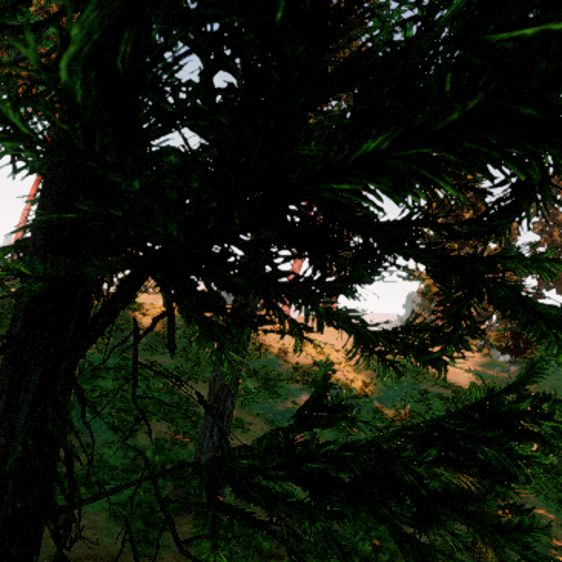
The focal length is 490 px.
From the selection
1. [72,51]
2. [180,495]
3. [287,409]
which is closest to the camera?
[72,51]

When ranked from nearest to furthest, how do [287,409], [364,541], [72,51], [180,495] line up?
[72,51], [180,495], [364,541], [287,409]

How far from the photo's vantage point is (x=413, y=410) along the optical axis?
25.0m

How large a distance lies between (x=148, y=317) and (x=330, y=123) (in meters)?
30.3

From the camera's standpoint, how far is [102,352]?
18.5 metres

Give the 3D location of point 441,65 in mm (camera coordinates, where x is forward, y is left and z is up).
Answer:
(876, -254, 349)

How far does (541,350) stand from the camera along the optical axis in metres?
3.39

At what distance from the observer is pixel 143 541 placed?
7.70 metres

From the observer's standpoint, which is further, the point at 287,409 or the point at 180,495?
the point at 287,409

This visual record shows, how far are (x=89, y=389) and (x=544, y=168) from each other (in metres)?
15.5

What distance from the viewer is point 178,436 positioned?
517 inches

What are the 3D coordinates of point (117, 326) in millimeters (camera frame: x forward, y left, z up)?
(26690, 9355, -2597)

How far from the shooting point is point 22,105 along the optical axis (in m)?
0.73

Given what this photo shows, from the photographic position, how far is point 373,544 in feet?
37.7

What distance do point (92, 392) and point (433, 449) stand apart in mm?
13286

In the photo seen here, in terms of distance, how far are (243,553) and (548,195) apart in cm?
844

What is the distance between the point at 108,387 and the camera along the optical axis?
1513 cm

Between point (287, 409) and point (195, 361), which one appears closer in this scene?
point (287, 409)

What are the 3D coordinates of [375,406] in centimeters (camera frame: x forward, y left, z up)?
(2466, -451, -630)

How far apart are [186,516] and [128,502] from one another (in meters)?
1.16

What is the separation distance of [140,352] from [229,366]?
24337 mm

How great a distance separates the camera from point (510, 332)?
39.6 m

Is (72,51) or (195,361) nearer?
(72,51)
